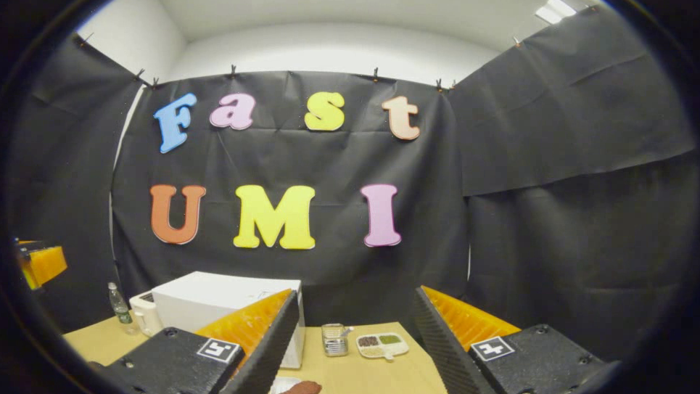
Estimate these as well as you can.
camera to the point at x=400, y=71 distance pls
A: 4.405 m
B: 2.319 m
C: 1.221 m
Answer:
C
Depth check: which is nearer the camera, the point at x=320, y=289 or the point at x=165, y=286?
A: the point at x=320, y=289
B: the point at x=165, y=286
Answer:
B
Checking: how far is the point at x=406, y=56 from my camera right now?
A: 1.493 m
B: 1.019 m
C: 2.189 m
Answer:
A
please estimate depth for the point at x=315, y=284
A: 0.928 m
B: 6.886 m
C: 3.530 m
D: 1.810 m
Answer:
A
